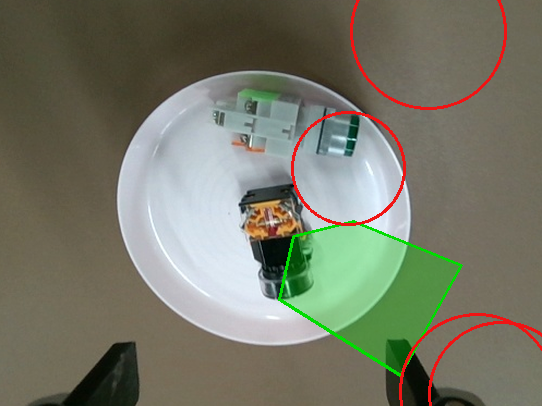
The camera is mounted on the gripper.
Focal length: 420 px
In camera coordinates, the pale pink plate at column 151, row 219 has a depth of 289 mm.
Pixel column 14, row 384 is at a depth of 367 mm.
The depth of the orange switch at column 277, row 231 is 253 mm.
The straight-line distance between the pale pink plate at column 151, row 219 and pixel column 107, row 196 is 34 mm.
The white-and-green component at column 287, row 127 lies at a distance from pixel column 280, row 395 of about 222 mm.
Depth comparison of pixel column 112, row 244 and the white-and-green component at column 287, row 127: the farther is pixel column 112, row 244.
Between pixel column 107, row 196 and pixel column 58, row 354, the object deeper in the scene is pixel column 58, row 354.
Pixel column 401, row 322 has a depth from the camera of 297 mm.
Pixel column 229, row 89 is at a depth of 241 mm.
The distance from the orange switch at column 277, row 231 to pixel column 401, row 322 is 120 mm.
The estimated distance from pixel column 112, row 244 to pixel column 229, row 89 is 144 mm.
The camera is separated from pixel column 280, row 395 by 334 mm.
